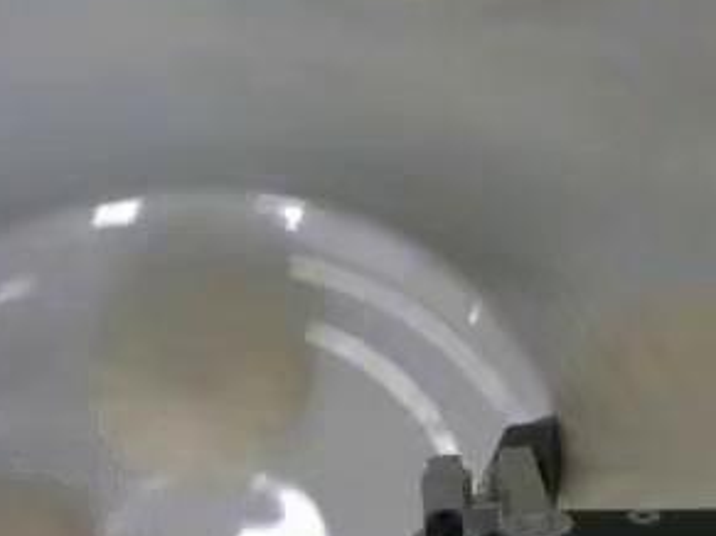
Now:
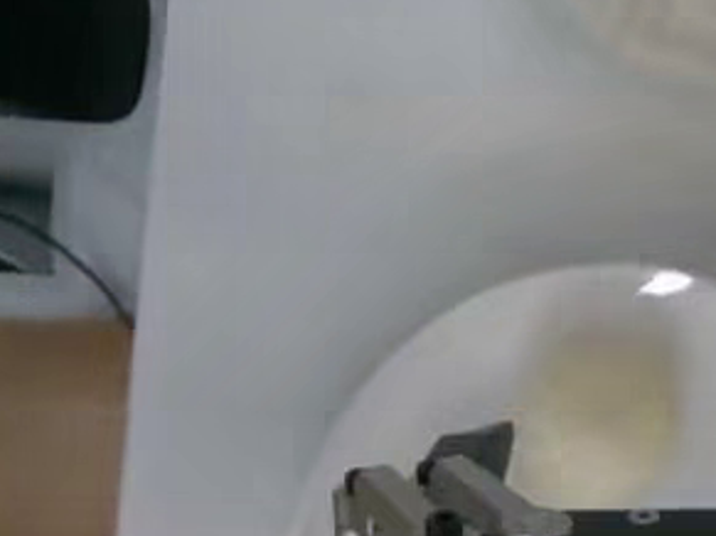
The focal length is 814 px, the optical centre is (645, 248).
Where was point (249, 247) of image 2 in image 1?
out of view
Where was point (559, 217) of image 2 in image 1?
[181, 132]
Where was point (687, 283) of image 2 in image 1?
[325, 217]
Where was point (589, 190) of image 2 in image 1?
[223, 104]
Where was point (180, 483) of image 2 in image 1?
out of view
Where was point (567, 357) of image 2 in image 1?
[168, 296]
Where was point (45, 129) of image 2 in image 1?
out of view
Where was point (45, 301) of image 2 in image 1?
out of view
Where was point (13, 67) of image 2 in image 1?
out of view
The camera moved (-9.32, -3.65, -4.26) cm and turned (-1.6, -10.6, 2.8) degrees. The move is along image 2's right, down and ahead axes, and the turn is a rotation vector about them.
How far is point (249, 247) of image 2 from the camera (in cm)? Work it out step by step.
Match in image 1: out of view, so can't triangulate
Depth by eye ~ 40.6 cm
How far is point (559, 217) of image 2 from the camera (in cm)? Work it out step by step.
Match in image 1: (181, 132)
Lens distortion: small
Corrected for the turn = (181, 132) rotated by (1.6, 10.6, -2.8) degrees = (357, 137)
Shift in x = 357 - 559 = -202 px
Pixels from centre = 357 - 645 = -288 px
Depth = (focal length * move right - pixels from centre * move ahead) / shift = (814 * (-9.32) - (-288) * (-4.26)) / (-202) = (-7586.48 - 1226.88) / (-202) = -8813.36 / (-202) = 43.6 cm
